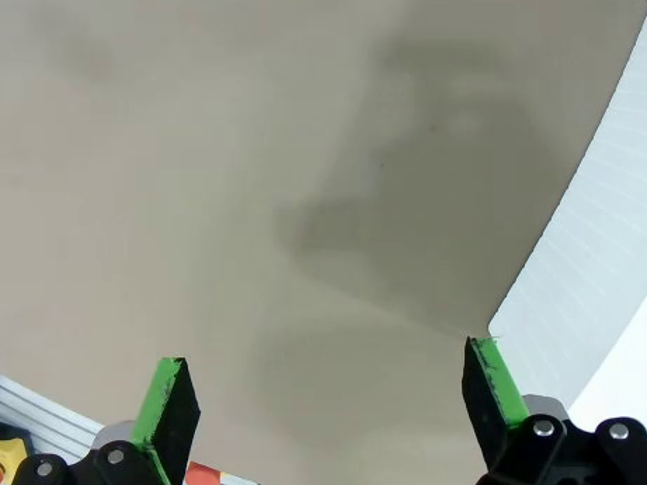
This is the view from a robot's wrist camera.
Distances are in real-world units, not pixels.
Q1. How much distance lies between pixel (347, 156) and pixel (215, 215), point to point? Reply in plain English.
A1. Measured point to point, pixel (347, 156) and pixel (215, 215) are 9.7 cm apart.

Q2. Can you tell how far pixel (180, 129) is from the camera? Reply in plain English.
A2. The camera sees pixel (180, 129) at a depth of 32.2 cm.

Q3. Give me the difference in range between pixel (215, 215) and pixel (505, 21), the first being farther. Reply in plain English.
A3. Relative to the camera, pixel (215, 215) is deeper than pixel (505, 21) by 6.9 cm.

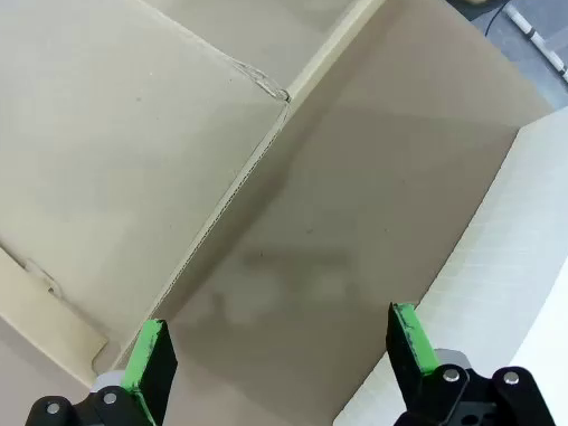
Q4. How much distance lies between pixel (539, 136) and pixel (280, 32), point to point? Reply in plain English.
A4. Measured point to point, pixel (539, 136) and pixel (280, 32) are 19.9 cm apart.

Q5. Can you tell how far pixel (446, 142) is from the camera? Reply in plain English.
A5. The camera sees pixel (446, 142) at a depth of 28.0 cm.

